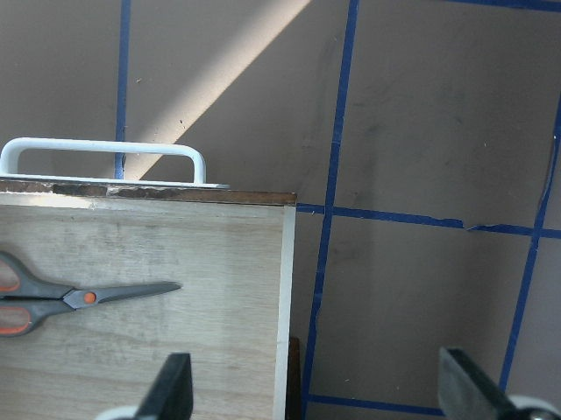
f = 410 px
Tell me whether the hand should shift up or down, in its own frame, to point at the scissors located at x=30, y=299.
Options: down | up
down
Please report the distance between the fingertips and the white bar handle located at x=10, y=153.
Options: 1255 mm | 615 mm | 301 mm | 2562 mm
301 mm
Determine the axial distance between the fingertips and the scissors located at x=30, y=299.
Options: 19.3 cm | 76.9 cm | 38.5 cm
19.3 cm
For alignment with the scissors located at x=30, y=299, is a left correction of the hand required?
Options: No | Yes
Yes
